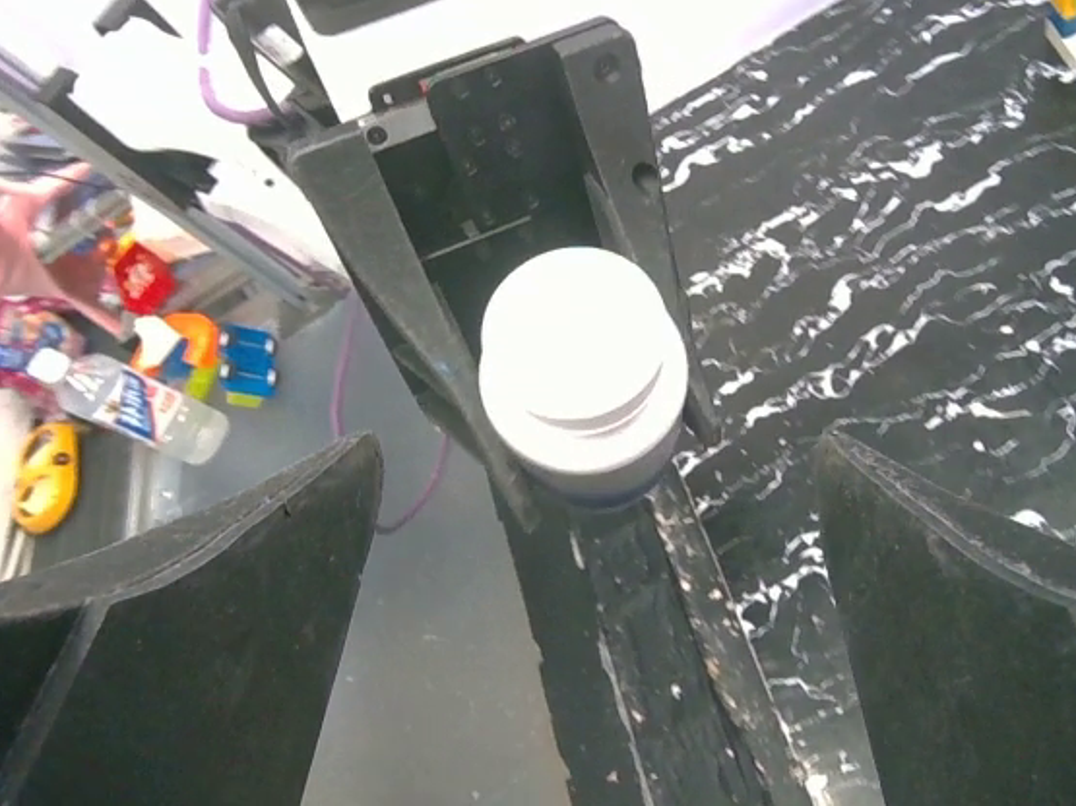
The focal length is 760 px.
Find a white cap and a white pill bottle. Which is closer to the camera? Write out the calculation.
White cap: at (47, 369), depth ≈ 73.4 cm
White pill bottle: at (582, 341), depth ≈ 16.2 cm
Compare the depths: 16.2 < 73.4
Answer: white pill bottle
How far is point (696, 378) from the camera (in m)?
0.22
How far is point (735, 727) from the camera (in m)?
0.49
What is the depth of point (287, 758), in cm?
10.6
